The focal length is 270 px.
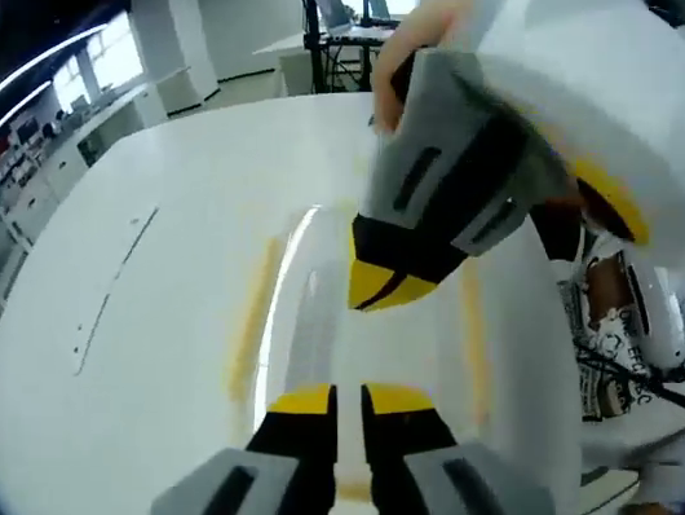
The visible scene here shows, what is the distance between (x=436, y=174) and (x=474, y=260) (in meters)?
0.23

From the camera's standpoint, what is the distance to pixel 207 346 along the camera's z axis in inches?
9.74

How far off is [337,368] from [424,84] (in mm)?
220

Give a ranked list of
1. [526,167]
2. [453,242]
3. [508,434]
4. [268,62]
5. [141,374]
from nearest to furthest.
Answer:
[526,167] → [453,242] → [508,434] → [141,374] → [268,62]

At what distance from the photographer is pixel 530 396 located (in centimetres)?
17.9

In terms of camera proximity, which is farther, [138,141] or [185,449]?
[138,141]

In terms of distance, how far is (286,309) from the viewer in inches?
10.68

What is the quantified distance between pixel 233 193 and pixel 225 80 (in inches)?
199.82

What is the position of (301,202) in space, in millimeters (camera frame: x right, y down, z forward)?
(-60, -80, 391)

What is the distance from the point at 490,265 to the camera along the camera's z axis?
0.28 meters

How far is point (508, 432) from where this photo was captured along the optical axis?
16.3 cm

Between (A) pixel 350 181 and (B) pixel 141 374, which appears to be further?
(A) pixel 350 181

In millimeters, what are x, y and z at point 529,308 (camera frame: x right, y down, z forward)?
(200, 55, 239)

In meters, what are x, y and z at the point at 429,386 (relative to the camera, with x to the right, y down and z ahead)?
(0.074, 0.109, 0.206)

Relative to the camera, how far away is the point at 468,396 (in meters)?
0.19

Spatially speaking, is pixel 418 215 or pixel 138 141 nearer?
pixel 418 215

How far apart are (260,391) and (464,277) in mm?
236

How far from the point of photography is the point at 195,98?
3.22 m

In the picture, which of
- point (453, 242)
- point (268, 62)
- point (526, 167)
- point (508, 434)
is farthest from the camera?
point (268, 62)

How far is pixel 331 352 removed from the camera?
0.779 ft

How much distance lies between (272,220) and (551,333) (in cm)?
37.4

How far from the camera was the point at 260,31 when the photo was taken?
323.4 cm

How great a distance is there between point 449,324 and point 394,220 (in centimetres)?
17.7
